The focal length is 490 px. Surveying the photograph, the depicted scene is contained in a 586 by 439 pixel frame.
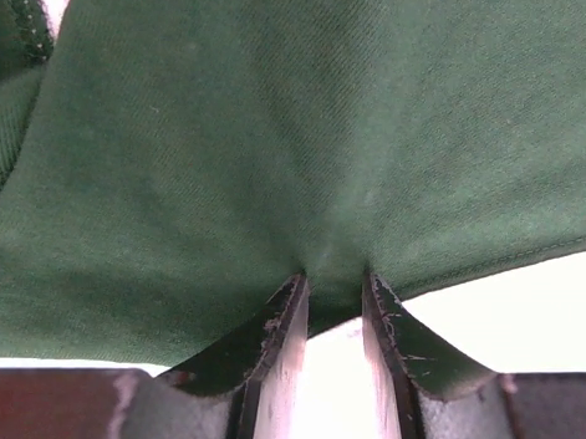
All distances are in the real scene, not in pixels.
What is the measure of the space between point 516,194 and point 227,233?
0.084 metres

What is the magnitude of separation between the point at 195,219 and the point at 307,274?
36mm

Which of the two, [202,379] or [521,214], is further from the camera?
[521,214]

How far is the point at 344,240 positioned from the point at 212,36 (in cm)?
6.4

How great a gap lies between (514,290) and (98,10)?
5.41 inches

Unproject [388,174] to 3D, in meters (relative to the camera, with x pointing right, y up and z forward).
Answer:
(0.027, 0.012, 0.133)

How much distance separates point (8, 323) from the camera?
14.8 centimetres

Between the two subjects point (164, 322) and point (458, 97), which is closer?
point (458, 97)

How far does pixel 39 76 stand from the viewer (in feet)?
0.402

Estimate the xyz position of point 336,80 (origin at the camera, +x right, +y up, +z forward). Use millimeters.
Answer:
(11, 34, 119)

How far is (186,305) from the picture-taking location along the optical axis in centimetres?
15.0

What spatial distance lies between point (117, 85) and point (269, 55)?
38 millimetres

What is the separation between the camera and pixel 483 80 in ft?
0.407

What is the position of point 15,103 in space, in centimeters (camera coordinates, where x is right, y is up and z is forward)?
(-6.7, 2.8, 12.5)

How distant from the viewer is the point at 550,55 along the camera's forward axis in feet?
0.396

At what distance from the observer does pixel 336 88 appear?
0.393ft

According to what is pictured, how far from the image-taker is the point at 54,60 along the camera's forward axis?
0.119 m

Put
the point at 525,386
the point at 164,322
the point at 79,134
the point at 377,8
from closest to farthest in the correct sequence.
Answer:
1. the point at 525,386
2. the point at 377,8
3. the point at 79,134
4. the point at 164,322

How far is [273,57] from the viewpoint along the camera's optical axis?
11.9 centimetres

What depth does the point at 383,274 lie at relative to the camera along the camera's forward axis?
145 mm

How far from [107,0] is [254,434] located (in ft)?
0.309

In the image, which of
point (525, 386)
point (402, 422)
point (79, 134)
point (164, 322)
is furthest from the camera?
point (164, 322)

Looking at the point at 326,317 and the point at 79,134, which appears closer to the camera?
the point at 79,134
